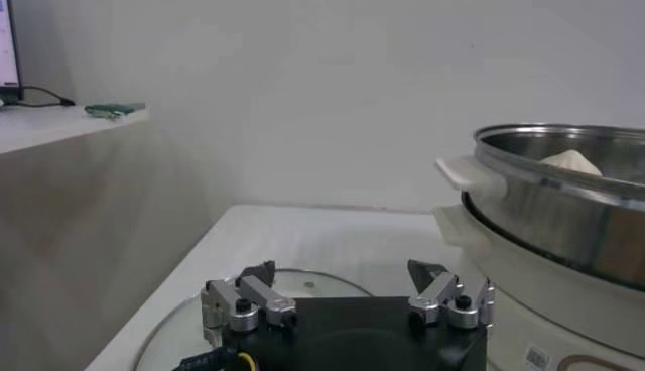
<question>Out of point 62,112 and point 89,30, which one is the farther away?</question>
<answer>point 89,30</answer>
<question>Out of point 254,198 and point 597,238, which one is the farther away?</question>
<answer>point 254,198</answer>
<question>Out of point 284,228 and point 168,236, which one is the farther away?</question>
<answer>point 168,236</answer>
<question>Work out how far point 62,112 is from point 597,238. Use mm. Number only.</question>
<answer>691</answer>
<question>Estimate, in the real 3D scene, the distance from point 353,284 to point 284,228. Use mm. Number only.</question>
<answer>209</answer>
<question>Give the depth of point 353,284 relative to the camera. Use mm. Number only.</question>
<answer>454</answer>
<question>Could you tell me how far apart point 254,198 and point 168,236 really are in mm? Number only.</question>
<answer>240</answer>
